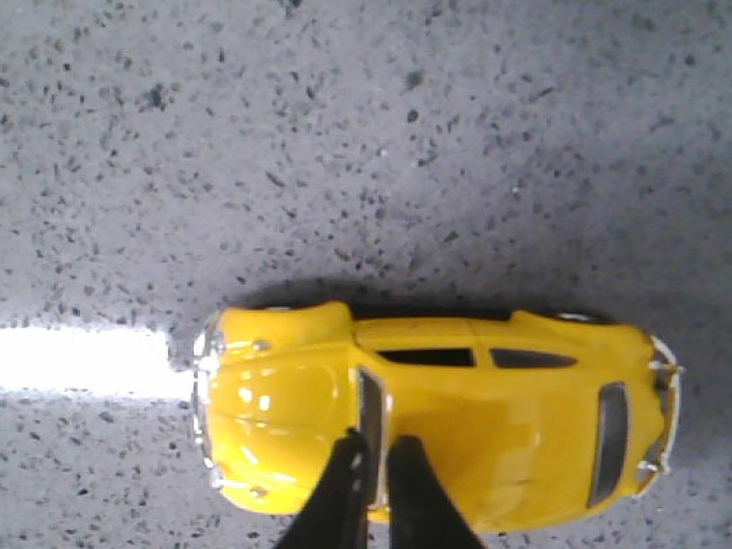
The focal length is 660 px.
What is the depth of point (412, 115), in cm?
15.7
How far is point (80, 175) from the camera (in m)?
0.157
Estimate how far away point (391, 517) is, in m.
0.087
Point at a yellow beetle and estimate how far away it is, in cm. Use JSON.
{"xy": [544, 415], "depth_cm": 13.1}
